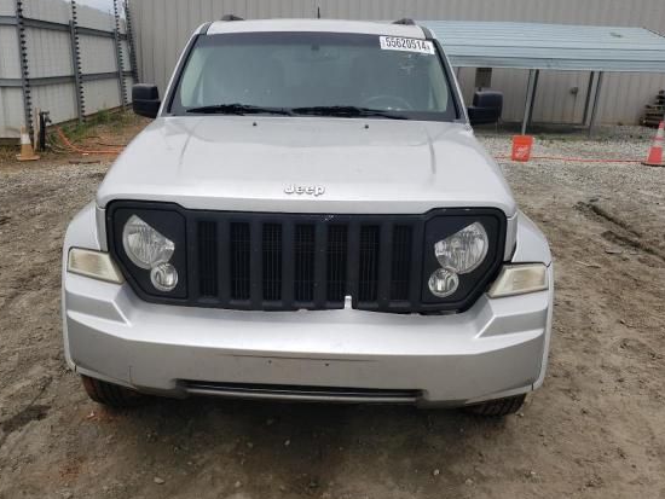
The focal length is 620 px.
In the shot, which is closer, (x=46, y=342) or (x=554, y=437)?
(x=554, y=437)

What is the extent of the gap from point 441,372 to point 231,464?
109cm

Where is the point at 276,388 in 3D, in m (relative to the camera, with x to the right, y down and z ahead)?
(-0.22, 0.55, 2.45)

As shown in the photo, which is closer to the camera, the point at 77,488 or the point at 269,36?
the point at 77,488

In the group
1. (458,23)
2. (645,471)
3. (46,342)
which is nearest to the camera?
(645,471)

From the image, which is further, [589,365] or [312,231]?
[589,365]

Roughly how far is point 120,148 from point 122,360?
9922 millimetres

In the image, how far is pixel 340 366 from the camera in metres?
2.36

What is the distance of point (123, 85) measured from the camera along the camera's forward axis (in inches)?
654

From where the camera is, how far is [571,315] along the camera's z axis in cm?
465

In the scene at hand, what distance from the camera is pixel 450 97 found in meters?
3.87

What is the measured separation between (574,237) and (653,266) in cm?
103

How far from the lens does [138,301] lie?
99.9 inches

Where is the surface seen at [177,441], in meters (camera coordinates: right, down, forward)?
(-0.74, 0.92, 2.97)

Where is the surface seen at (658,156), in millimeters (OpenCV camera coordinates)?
(6107, -1749, 11896)

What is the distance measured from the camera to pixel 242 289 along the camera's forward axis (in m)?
2.53

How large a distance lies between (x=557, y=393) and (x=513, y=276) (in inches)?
51.4

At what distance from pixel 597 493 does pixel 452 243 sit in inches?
50.4

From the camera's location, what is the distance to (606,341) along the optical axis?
14.0ft

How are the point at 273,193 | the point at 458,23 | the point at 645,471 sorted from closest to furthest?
the point at 273,193 → the point at 645,471 → the point at 458,23

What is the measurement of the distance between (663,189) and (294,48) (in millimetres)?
7631

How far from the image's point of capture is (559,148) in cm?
1414

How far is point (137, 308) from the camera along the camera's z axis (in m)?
2.50
